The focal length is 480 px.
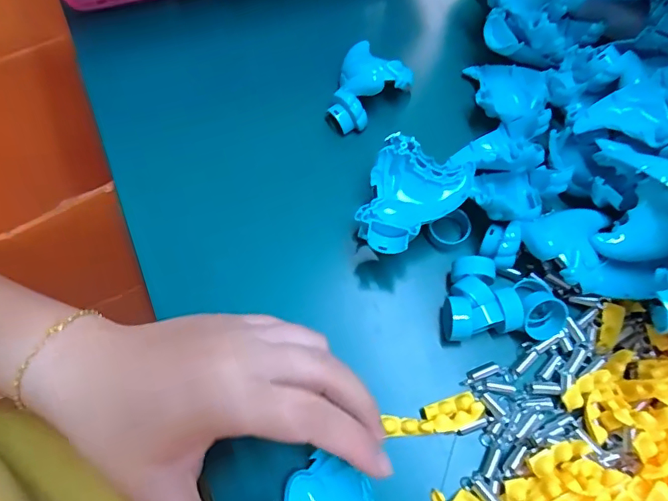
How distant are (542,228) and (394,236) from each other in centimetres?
8.9

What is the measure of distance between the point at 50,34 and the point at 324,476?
2.321 ft

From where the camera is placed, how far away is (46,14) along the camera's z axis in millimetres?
636

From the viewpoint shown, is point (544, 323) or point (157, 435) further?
point (544, 323)

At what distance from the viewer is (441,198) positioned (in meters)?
0.29

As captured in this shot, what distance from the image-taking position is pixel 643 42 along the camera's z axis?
0.31 meters

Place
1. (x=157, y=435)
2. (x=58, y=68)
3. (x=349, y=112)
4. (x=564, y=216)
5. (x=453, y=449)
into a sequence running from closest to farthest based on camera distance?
(x=157, y=435) < (x=453, y=449) < (x=564, y=216) < (x=349, y=112) < (x=58, y=68)

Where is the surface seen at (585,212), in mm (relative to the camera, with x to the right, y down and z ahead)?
(153, -23, 289)

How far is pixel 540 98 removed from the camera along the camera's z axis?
33.1cm

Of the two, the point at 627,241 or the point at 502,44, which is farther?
the point at 502,44

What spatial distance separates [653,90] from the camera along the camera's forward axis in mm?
298

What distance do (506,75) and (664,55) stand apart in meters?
0.10

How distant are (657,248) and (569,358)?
3.09 inches

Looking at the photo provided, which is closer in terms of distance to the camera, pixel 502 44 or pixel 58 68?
pixel 502 44

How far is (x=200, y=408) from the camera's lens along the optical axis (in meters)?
0.20

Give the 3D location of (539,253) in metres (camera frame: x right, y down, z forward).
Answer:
(0.116, 0.002, 0.269)

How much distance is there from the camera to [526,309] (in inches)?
10.41

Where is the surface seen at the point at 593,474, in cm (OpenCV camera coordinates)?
(12.6, 10.8, 23.0)

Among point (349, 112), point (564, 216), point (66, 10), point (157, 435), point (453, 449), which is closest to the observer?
point (157, 435)

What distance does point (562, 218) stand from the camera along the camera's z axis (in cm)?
28.6

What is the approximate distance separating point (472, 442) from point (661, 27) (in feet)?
0.93

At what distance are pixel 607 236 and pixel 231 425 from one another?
227 millimetres

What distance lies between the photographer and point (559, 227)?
28.0 cm
